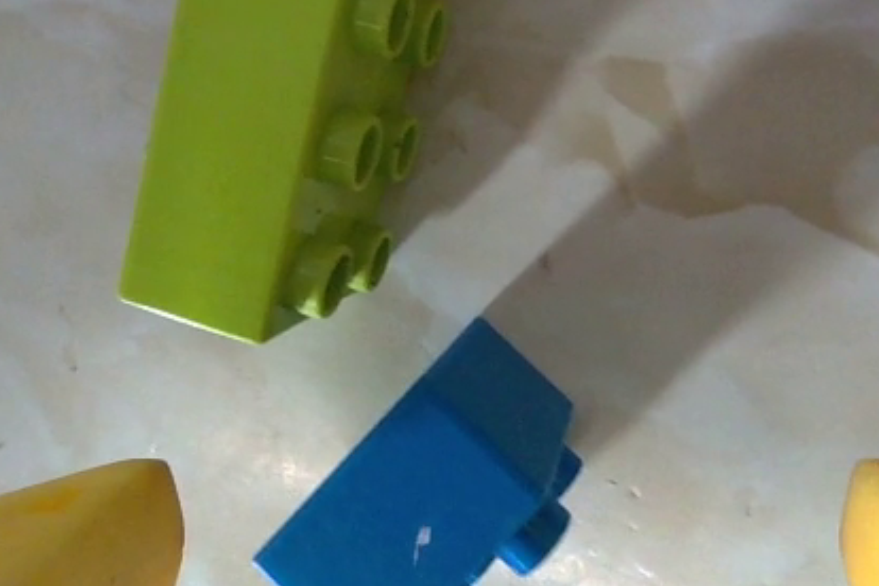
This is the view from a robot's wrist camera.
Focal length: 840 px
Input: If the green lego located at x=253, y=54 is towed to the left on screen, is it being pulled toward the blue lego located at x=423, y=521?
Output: no
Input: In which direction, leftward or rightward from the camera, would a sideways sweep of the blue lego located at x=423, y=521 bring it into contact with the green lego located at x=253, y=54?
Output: leftward
